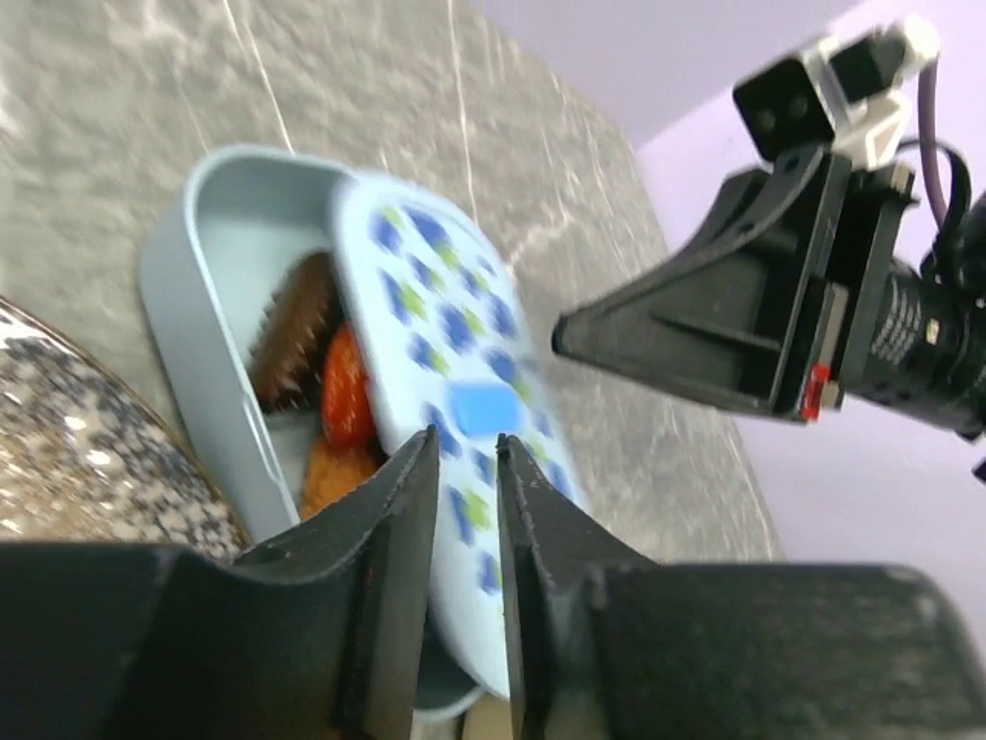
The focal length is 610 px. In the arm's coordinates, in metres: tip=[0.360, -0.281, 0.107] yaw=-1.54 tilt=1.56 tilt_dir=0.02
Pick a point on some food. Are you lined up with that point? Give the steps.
Food: pixel (347, 417)
Going straight down, the gripper lands at: (265, 539)
Error right in the picture ≈ -0.004 m
Error up in the picture ≈ 0.028 m
Picture right, in the arm's axes = (cos(yaw), sin(yaw)) = (cos(-1.54), sin(-1.54)) = (0.031, -1.000)
Picture up, in the arm's axes = (-sin(yaw), cos(yaw)) = (1.000, 0.031)
Move = error right × picture right + error up × picture up = -0.004 × (0.031, -1.000) + 0.028 × (1.000, 0.031) = (0.028, 0.005) m
Goal = tip + move = (0.360, -0.281) + (0.028, 0.005) = (0.388, -0.276) m
Length of the move = √(0.028² + 0.005²) = 0.028 m
Lined up (within 0.02 m)? 0.028 ≥ 0.02, so no
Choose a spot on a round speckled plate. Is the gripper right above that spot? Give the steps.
Round speckled plate: pixel (94, 469)
Going straight down, the gripper lands at: (265, 539)
Error right in the picture ≈ -0.058 m
Error up in the picture ≈ -0.004 m
Picture right, in the arm's axes = (cos(yaw), sin(yaw)) = (cos(-1.54), sin(-1.54)) = (0.031, -1.000)
Picture up, in the arm's axes = (-sin(yaw), cos(yaw)) = (1.000, 0.031)
Move = error right × picture right + error up × picture up = -0.058 × (0.031, -1.000) + (-0.004) × (1.000, 0.031) = (-0.006, 0.058) m
Goal = tip + move = (0.360, -0.281) + (-0.006, 0.058) = (0.354, -0.223) m
Length of the move = √((-0.006)² + 0.058²) = 0.058 m
Lined up (within 0.02 m)? 0.058 ≥ 0.02, so no
